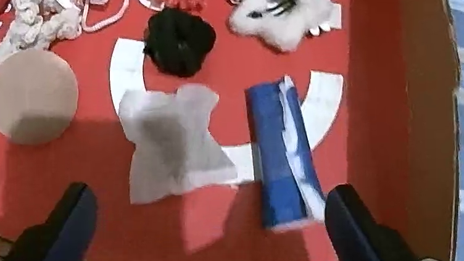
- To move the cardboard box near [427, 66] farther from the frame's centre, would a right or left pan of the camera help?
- left
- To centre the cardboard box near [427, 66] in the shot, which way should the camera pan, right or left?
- right
